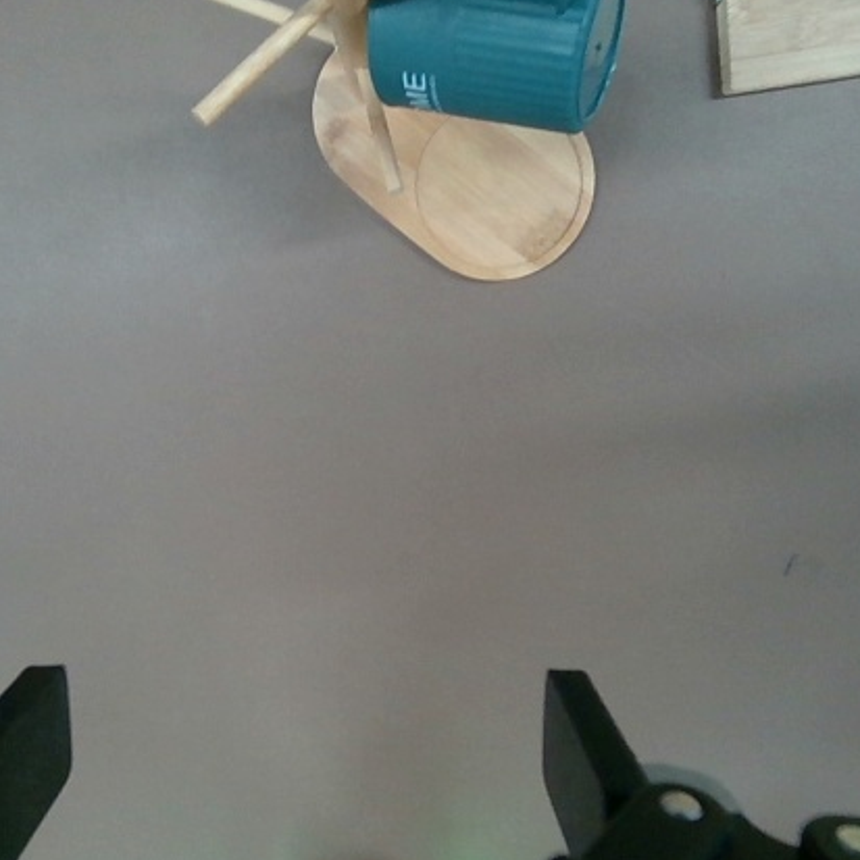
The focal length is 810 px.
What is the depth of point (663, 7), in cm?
56.3
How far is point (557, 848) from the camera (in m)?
0.693
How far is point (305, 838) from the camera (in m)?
0.705
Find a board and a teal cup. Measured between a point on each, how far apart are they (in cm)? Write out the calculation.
Board: at (823, 7), depth ≈ 54.2 cm
Teal cup: at (496, 19), depth ≈ 33.2 cm
Offset across the image ≈ 28.2 cm
Depth offset = 54.2 − 33.2 = 21.0 cm
Total distance = √(offset across the image² + depth offset²) = √(28.2² + 21.0²) = 35.2 cm
